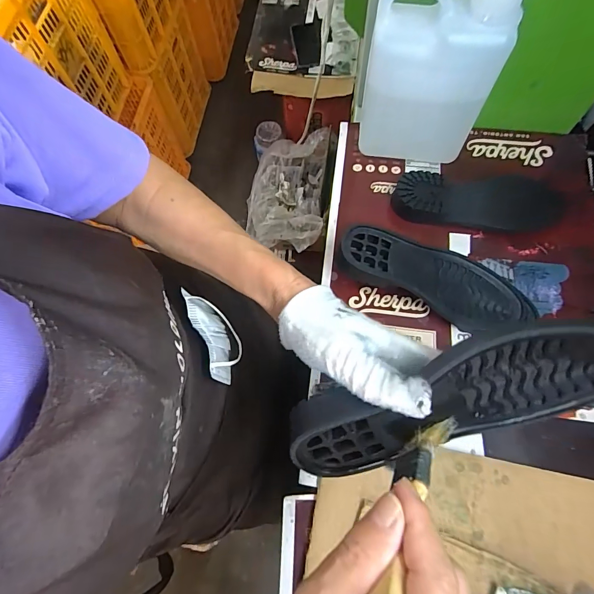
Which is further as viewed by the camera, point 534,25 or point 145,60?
point 145,60

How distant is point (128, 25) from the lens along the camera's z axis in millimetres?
1036

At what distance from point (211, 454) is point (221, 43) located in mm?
1872

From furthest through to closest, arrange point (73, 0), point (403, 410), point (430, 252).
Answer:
point (73, 0) → point (430, 252) → point (403, 410)

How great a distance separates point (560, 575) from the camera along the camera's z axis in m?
0.307

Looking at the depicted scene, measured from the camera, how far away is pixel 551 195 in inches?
18.05

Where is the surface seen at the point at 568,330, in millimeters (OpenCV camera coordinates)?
(143, 18, 191)

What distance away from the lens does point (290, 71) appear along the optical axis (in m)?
1.098

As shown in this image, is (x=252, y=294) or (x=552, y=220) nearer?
(x=252, y=294)

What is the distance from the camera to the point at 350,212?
467 millimetres

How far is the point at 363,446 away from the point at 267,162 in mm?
1127

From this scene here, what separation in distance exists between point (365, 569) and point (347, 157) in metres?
0.462

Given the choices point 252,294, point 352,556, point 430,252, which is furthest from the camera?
point 430,252

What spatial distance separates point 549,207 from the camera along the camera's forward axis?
45.2 cm

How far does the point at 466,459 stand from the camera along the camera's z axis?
33.8cm

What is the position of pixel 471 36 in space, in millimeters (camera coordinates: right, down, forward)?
(158, -235, 329)

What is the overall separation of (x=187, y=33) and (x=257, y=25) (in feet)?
1.269

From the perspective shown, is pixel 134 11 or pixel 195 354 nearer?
pixel 195 354

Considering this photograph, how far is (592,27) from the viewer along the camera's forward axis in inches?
16.54

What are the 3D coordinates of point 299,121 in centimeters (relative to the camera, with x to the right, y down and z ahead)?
(0.8, -61.8, 128.3)

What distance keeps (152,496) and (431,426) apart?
0.165m

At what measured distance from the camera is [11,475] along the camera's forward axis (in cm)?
14.7

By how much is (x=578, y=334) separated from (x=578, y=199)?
36.3 centimetres
